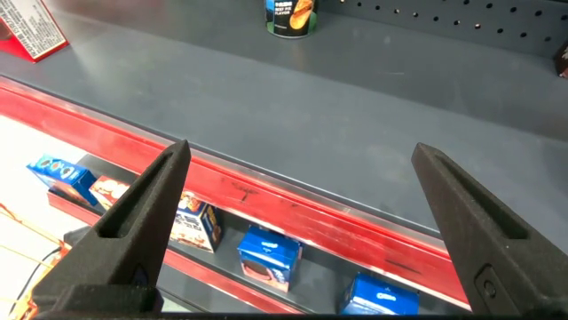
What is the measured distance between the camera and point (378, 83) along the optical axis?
0.317m

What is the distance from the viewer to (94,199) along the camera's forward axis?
0.659 m

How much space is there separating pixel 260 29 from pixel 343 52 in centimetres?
11.0

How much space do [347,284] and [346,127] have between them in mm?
377

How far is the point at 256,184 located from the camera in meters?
0.242

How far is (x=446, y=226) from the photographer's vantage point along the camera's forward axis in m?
0.100

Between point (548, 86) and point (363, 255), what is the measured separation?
0.291 metres

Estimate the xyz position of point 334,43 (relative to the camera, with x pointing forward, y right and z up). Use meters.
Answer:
(0.358, 0.062, 0.142)

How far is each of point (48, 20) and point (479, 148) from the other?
0.473m

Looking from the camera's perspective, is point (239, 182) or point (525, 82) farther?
point (525, 82)

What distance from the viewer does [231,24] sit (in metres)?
0.374

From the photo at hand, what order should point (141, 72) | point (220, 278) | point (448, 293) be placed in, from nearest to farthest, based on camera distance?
1. point (448, 293)
2. point (141, 72)
3. point (220, 278)

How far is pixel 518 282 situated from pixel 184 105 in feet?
0.903

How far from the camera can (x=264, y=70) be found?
0.320 m

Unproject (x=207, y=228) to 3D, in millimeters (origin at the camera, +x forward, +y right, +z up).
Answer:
(523, -137, -125)

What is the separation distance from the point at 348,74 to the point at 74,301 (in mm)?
315

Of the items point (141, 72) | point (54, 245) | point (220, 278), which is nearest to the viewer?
point (141, 72)

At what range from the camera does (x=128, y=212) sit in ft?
0.280

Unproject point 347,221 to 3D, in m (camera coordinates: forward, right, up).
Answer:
(0.224, 0.049, -0.049)

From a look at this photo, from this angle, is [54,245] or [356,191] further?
[54,245]

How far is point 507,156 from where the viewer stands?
261 millimetres

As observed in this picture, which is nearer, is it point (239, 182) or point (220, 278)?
point (239, 182)

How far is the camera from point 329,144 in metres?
0.264
